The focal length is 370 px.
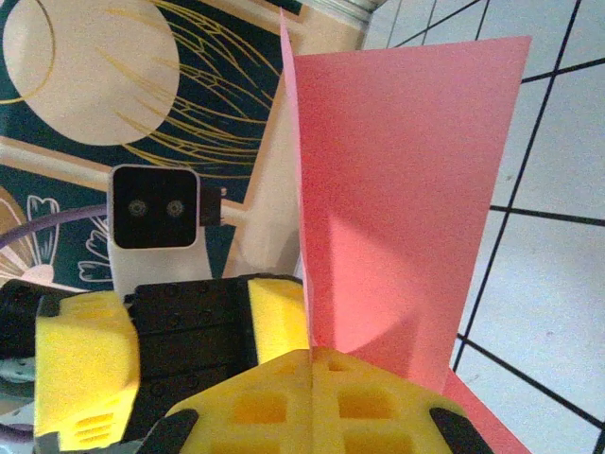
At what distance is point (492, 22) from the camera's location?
33.4 centimetres

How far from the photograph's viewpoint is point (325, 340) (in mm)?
111

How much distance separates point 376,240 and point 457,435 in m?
0.056

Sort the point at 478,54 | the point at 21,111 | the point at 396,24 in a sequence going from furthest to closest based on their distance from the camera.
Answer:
the point at 21,111 > the point at 396,24 > the point at 478,54

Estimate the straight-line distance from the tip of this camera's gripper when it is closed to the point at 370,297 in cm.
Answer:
2.8

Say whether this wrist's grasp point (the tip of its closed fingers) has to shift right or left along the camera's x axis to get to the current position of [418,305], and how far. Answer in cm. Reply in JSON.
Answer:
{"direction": "right", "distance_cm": 3.2}

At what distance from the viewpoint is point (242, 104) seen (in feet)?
2.176

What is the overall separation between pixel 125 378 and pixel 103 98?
62.5 centimetres

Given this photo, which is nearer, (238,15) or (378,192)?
(378,192)

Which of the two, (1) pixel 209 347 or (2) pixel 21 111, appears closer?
(1) pixel 209 347

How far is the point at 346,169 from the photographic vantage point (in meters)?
0.099

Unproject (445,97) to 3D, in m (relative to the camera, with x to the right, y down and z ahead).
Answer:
(0.036, -0.034, 0.094)

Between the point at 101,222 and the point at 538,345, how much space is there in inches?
24.59

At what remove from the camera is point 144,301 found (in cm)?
17.7

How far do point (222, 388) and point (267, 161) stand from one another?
2.107 feet

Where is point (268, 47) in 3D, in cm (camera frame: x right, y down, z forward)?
(-5.9, -32.4, 65.8)

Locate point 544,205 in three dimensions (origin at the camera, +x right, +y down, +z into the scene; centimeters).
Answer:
(15.8, -1.7, 24.2)

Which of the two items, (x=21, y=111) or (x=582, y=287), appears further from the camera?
(x=21, y=111)

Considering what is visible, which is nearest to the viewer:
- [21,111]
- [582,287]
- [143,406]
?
[143,406]

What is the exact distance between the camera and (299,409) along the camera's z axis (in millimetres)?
64

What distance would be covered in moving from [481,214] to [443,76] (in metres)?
0.038

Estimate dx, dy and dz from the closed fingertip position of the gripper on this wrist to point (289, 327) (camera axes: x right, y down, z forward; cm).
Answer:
(-0.7, 0.4, 5.4)

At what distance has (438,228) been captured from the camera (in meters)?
0.103

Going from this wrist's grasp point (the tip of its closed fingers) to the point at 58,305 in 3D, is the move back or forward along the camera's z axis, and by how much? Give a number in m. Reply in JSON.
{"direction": "forward", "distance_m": 0.035}

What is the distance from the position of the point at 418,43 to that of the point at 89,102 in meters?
0.509

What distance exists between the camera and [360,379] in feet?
0.239

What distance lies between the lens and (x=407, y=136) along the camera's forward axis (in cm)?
9.7
